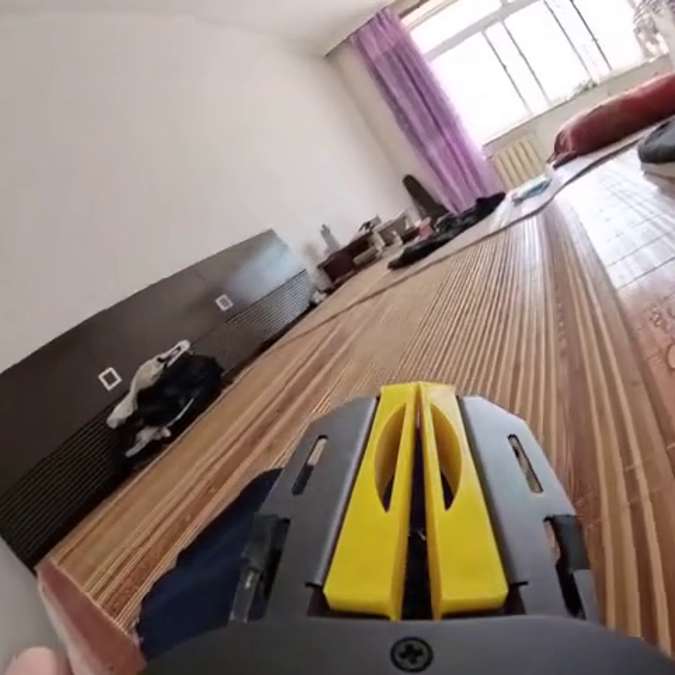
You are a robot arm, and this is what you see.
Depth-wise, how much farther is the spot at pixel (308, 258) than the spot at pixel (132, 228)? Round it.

around 91 centimeters

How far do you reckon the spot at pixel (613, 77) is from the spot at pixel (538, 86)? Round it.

around 87 centimeters

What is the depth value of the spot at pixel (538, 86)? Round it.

around 348 centimeters

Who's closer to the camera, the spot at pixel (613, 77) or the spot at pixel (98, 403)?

the spot at pixel (98, 403)

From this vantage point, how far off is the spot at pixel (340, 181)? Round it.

around 365 centimeters

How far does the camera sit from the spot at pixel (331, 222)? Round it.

around 334 centimeters

